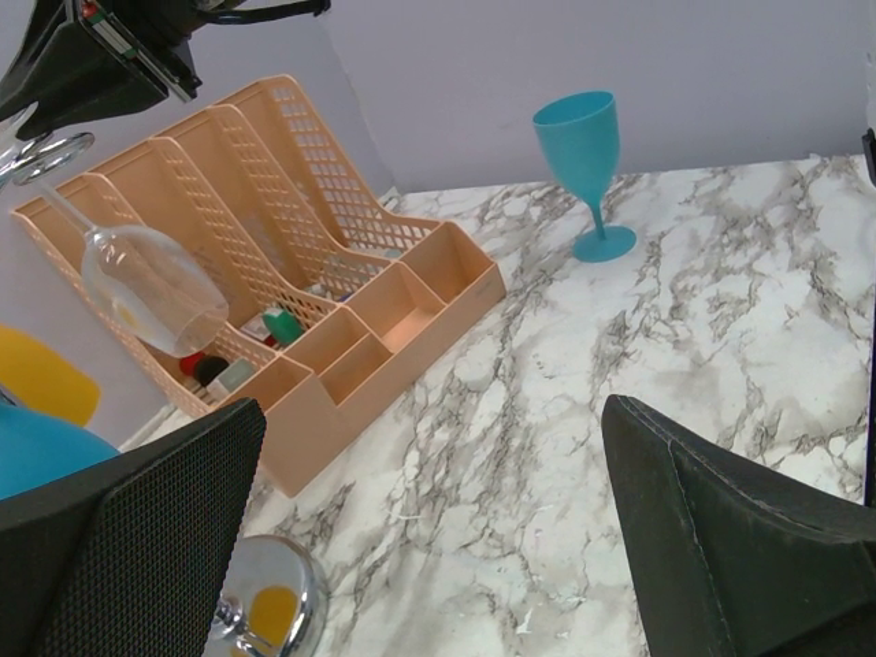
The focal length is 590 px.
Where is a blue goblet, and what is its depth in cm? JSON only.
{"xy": [576, 126], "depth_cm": 57.4}
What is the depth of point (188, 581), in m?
0.11
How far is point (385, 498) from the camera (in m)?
0.50
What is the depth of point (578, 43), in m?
0.78
